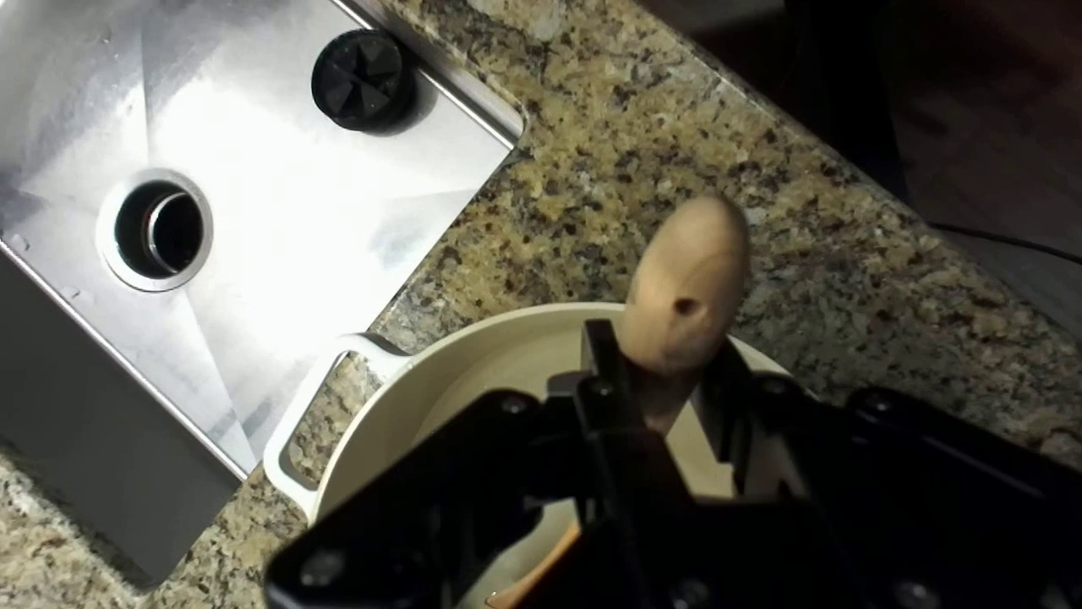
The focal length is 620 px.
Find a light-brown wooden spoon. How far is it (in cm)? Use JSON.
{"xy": [689, 271], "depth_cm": 13.1}
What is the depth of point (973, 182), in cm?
110.3
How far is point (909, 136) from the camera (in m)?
1.115
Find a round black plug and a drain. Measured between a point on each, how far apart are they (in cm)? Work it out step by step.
Round black plug: pixel (360, 81), depth ≈ 51.0 cm
Drain: pixel (159, 230), depth ≈ 58.0 cm
Offset in the image plane ≈ 23.8 cm
Depth offset = 58.0 - 51.0 = 7.0 cm
Straight-line distance = √(offset in the image plane² + depth offset²) = √(23.8² + 7.0²) = 24.8 cm
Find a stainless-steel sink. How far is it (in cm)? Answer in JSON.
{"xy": [270, 278], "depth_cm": 55.6}
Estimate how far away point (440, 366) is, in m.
0.272
